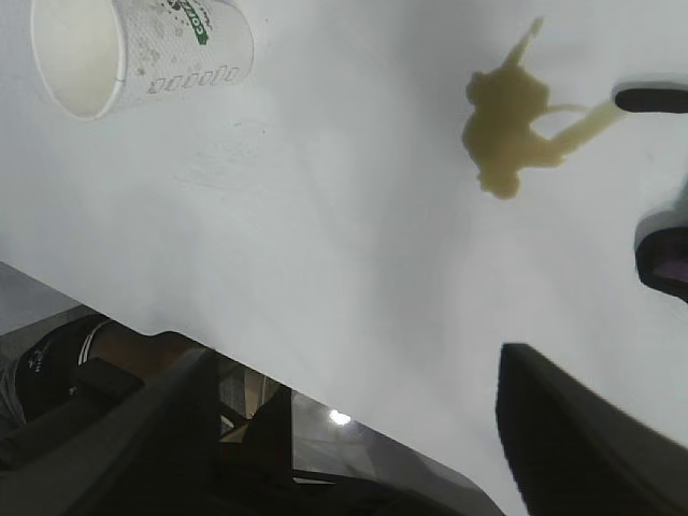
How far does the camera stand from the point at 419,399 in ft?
1.26

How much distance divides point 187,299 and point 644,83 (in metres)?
0.39

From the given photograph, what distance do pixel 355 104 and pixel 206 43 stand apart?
0.305 ft

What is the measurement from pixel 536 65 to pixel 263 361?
310mm

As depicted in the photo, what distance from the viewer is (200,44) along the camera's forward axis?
12.30 inches

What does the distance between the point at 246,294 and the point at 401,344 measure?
140mm

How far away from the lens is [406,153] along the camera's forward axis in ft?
1.09

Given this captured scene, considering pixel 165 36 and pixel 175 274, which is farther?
pixel 175 274

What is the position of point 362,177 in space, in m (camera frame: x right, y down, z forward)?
(0.010, -0.044, 0.353)

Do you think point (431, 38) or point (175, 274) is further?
point (175, 274)

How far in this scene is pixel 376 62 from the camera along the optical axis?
325 millimetres

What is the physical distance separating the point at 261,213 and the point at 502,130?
18.9 centimetres

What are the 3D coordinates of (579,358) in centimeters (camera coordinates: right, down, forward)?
(13.2, 6.3, 31.2)

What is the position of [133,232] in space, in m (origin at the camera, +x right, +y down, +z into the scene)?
(-0.194, -0.012, 0.503)

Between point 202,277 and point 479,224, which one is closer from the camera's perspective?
point 479,224

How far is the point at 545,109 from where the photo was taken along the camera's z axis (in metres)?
0.28

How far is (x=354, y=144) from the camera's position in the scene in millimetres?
349

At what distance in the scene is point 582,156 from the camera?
0.28m

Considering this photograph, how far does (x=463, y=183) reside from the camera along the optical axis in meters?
0.32

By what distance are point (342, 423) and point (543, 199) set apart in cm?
24.3

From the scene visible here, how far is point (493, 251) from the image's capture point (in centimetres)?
32.1
